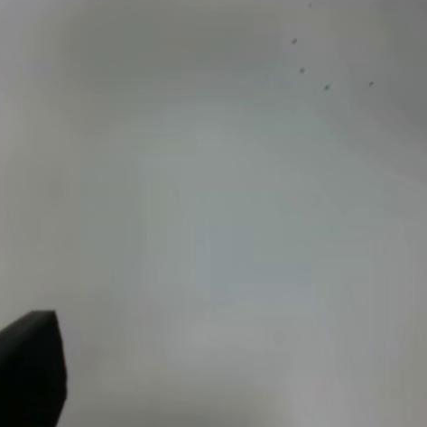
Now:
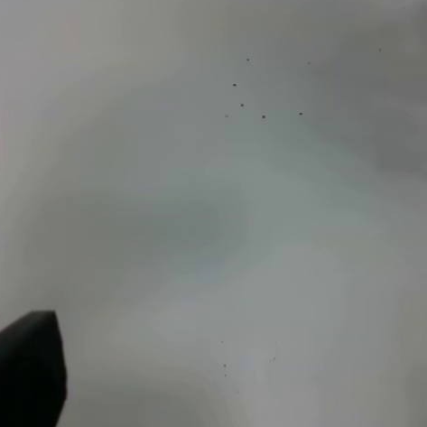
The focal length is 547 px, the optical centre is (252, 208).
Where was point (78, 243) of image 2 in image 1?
[105, 257]
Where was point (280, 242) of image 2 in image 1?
[332, 258]
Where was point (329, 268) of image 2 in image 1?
[388, 290]
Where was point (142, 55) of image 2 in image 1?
[160, 10]
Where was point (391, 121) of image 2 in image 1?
out of view
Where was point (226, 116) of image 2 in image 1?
[266, 95]
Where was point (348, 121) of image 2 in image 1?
[417, 101]
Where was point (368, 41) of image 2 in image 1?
out of view
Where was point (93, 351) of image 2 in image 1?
[132, 378]
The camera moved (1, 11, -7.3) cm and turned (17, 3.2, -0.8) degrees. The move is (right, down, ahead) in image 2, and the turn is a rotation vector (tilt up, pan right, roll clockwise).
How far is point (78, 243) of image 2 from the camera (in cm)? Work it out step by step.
Match in image 1: (105, 257)
Lens distortion: small
Without the rotation = (105, 257) rotated by (-17, -3.2, 0.8) degrees = (57, 430)
Shift in y = 430 − 243 = 187 px
Pixels from centre = 430 − 208 = 222 px
Depth = (focal length × move down − pixels from centre × move ahead) / shift = (547 × 11 − 222 × (-7.3)) / 187 = (6017 − (-1620.6)) / 187 = 7637.6 / 187 = 40.8 cm
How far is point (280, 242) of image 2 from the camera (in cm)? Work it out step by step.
Match in image 1: (332, 258)
Lens distortion: small
Without the rotation = (332, 258) rotated by (-17, -3.2, 0.8) degrees = (304, 432)
Shift in y = 432 − 242 = 190 px
Pixels from centre = 432 − 208 = 224 px
Depth = (focal length × move down − pixels from centre × move ahead) / shift = (547 × 11 − 224 × (-7.3)) / 190 = (6017 − (-1635.2)) / 190 = 7652.2 / 190 = 40.3 cm
